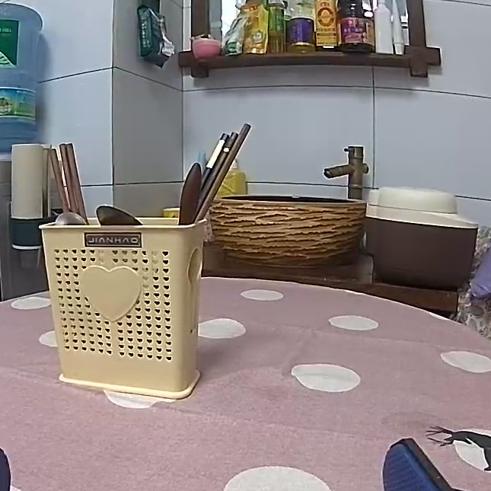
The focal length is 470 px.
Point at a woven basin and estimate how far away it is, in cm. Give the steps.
Pixel: (277, 231)
Edge pixels: (285, 265), (287, 196)
Size in pixels = √((287 - 285)² + (265 - 196)²) = 69 px
Real size ≈ 14.8 cm
Depth = focal length × real size / size in pixels = 470 × 14.8 / 69 = 100.8 cm
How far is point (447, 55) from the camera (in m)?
1.05
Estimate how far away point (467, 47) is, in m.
1.01
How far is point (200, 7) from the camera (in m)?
1.26
